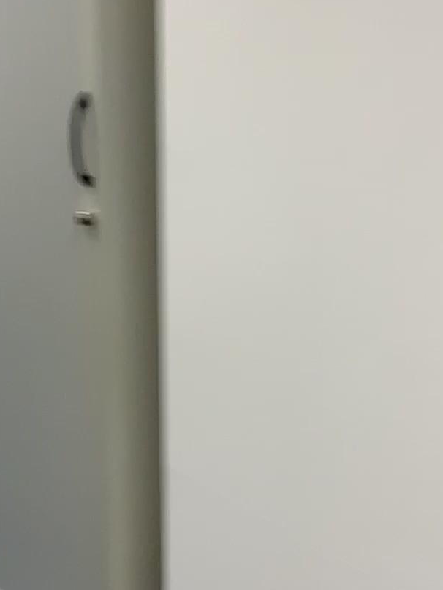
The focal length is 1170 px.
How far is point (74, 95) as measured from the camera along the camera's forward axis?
184 centimetres

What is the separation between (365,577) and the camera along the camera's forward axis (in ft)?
5.20

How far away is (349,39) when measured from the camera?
4.59 ft

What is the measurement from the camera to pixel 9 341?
7.06 ft

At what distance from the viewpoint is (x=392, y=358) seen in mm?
1464

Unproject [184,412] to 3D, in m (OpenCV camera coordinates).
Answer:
(-0.06, 0.18, 1.80)

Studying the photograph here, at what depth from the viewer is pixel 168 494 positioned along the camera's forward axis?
1877 millimetres

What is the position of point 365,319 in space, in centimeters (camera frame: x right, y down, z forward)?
(18, 3, 148)

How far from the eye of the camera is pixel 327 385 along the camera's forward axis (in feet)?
5.13

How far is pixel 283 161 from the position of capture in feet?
5.02

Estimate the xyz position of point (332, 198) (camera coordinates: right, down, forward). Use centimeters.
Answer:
(14, -12, 148)

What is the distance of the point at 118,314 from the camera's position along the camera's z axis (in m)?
1.92
